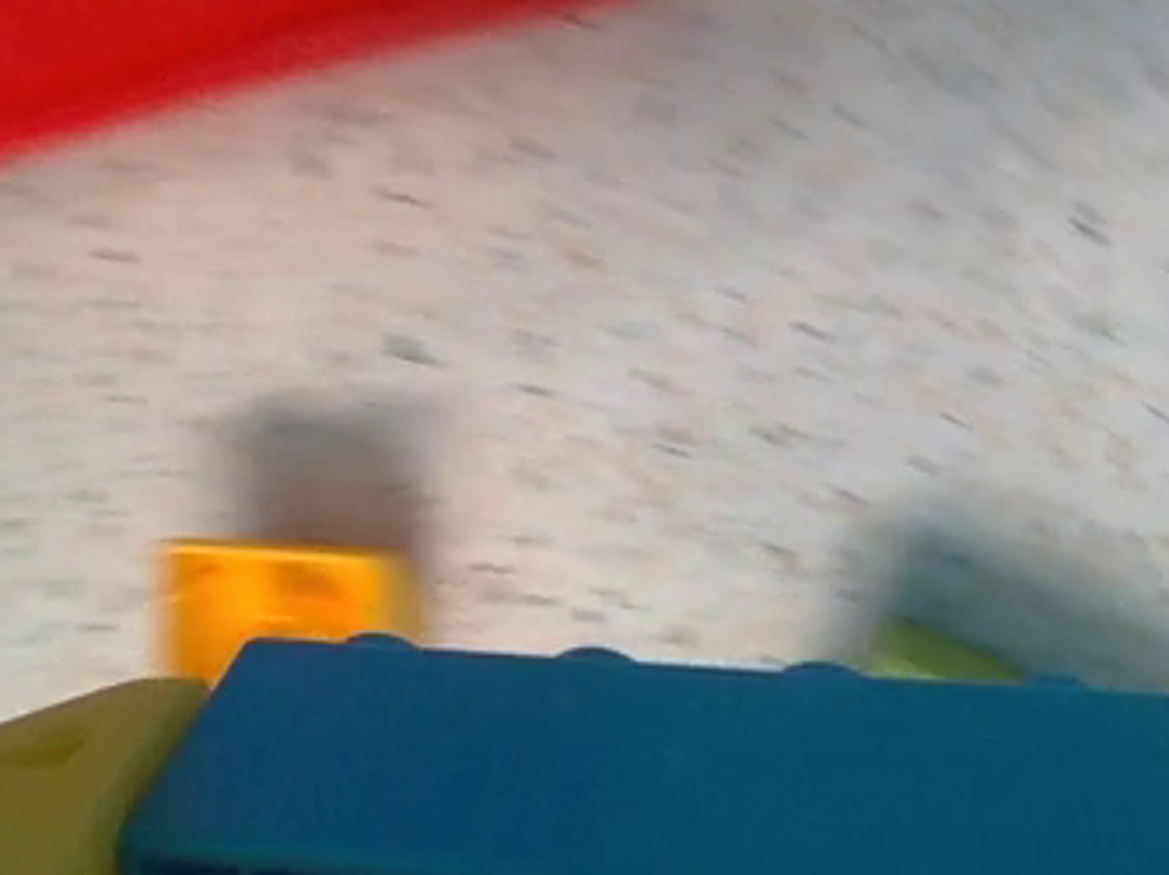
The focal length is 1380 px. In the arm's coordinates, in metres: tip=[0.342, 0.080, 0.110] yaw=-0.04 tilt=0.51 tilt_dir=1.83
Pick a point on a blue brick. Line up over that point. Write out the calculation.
Blue brick: pixel (698, 782)
Where the gripper would land: (687, 760)
Error right in the picture ≈ 0.004 m
Error up in the picture ≈ 0.006 m
Picture right, in the arm's axes = (cos(yaw), sin(yaw)) = (cos(-0.04), sin(-0.04)) = (0.999, -0.040)
Picture up, in the arm's axes = (-sin(yaw), cos(yaw)) = (0.040, 0.999)
Move = error right * picture right + error up * picture up = 0.004 * (0.999, -0.040) + 0.006 * (0.040, 0.999) = (0.004, 0.006) m
New position = tip + move = (0.342, 0.080) + (0.004, 0.006) = (0.346, 0.086) m
Distance to move = sqrt(0.004^2 + 0.006^2) = 0.007 m
Lined up to begin with (within 0.02 m)? 0.007 < 0.02, so yes
